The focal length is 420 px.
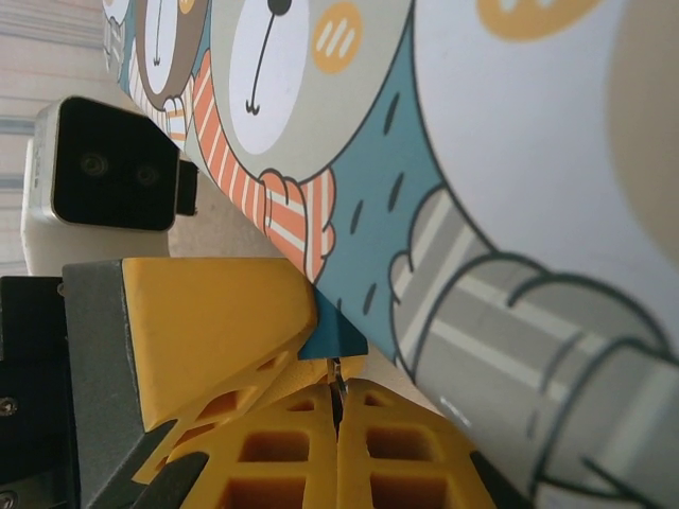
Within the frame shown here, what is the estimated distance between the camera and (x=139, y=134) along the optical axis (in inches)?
6.02

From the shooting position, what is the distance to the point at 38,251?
14.0 cm

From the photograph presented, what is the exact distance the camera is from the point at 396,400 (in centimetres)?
8.2

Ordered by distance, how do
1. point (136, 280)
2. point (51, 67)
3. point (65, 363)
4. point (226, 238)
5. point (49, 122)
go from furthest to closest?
1. point (51, 67)
2. point (226, 238)
3. point (49, 122)
4. point (65, 363)
5. point (136, 280)

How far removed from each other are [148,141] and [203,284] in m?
0.099

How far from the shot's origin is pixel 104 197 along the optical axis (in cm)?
14.5

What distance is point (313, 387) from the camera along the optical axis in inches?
3.42

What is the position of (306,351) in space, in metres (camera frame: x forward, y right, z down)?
(0.091, -0.008, 0.022)

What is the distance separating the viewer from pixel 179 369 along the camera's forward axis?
77mm

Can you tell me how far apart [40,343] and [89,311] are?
1.59 inches

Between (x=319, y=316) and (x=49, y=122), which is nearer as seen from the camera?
(x=319, y=316)

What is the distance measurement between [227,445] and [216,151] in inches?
2.14

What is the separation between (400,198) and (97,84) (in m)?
0.659

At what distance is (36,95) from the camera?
20.90 inches

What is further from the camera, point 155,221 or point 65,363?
point 155,221

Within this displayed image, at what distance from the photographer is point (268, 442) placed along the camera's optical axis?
0.073m

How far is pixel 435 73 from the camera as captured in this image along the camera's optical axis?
0.143 ft

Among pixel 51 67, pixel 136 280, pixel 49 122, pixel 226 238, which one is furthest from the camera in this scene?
pixel 51 67

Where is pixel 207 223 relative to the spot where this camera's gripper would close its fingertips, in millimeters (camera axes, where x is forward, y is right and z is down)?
(209, -99, -58)

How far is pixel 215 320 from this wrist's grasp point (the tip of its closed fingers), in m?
0.036

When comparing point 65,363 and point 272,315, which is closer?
point 272,315

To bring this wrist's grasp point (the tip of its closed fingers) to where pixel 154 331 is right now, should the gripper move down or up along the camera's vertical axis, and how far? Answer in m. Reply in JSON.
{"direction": "up", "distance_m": 0.021}

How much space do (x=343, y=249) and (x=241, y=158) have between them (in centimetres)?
3.1

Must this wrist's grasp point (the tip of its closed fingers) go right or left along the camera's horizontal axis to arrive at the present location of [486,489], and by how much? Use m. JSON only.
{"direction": "right", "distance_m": 0.018}

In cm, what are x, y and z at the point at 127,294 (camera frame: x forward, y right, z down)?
(7.9, -4.1, 0.8)

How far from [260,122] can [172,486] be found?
0.056 metres

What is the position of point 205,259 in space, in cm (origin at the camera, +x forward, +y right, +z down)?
(8.4, -2.8, 0.1)
